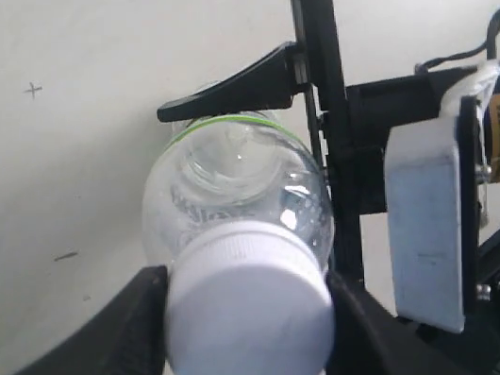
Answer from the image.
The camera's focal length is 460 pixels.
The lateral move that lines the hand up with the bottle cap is 0.5cm left.
